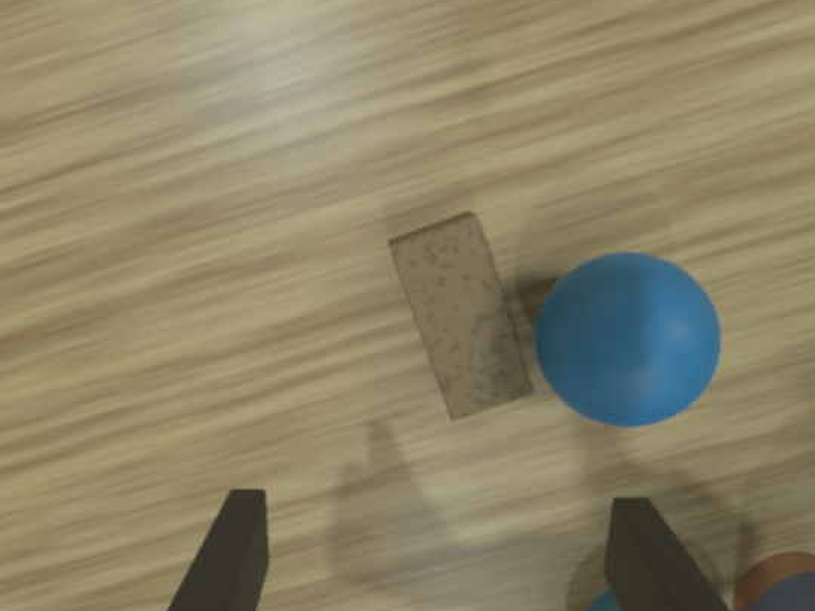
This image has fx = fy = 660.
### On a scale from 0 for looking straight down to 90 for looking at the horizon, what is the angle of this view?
11 deg

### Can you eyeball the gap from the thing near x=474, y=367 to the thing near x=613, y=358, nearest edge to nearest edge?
5mm

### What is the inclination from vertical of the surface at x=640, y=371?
80 deg

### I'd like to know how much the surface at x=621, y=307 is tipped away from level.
39 deg

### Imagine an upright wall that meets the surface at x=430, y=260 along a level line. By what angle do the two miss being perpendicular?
0 deg

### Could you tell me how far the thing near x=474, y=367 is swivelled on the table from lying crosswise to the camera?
70 deg

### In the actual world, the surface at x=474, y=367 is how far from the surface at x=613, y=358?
55mm

